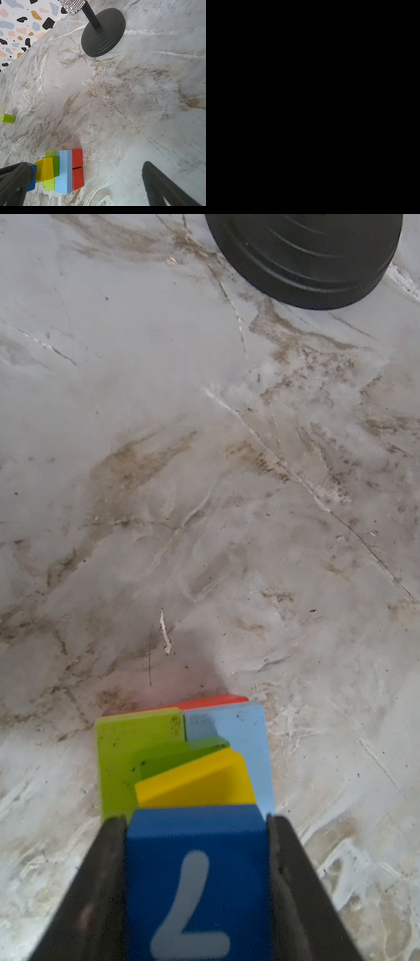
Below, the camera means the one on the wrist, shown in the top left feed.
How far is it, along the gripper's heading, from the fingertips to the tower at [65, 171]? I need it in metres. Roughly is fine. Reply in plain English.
Roughly 0.06 m.
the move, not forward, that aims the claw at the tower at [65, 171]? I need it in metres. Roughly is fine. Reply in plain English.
Slide 0.03 m to the left and 0.09 m down.
